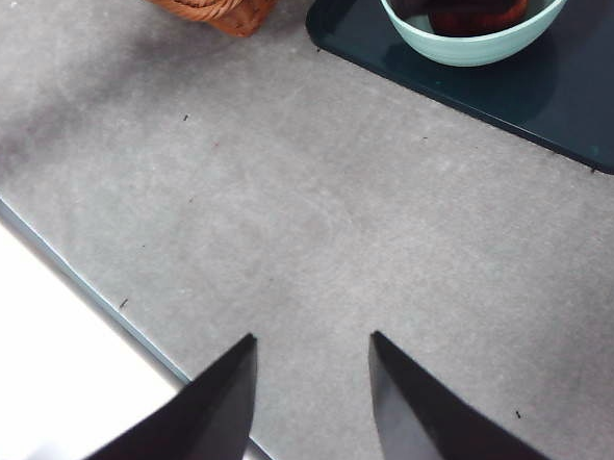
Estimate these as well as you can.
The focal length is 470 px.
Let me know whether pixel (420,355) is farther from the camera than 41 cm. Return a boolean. false
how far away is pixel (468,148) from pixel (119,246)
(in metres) Around 0.268 m.
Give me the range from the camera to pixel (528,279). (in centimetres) 27.2 cm.
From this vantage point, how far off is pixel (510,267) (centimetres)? The depth is 27.6 cm.
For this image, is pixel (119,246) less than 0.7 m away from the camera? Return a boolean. true
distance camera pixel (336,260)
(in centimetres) Estimated at 31.0 cm.
